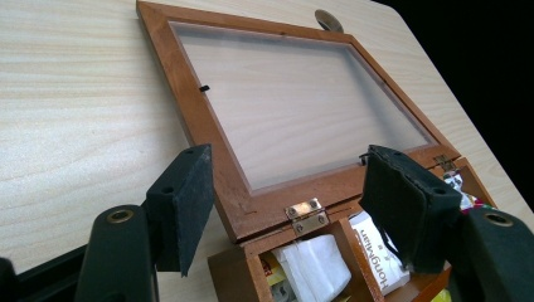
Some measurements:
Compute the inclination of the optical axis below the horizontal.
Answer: about 50 degrees
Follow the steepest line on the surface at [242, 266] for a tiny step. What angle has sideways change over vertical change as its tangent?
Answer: about 2 degrees
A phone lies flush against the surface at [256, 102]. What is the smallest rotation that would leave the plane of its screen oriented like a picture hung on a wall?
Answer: about 89 degrees
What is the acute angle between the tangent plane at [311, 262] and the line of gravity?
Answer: about 74 degrees
